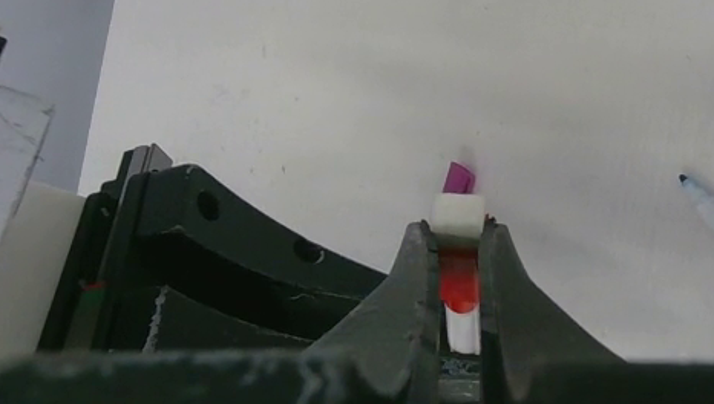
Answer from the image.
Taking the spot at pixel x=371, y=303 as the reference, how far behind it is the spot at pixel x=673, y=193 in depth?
Around 170 mm
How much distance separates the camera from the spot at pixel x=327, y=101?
Around 432 mm
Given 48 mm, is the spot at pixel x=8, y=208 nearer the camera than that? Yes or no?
No
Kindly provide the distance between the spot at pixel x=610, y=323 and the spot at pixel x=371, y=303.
Around 223 mm
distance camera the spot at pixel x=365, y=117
Around 406 mm
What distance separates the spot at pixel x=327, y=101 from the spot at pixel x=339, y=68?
Around 23 mm
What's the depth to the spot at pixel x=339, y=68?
Around 426 mm
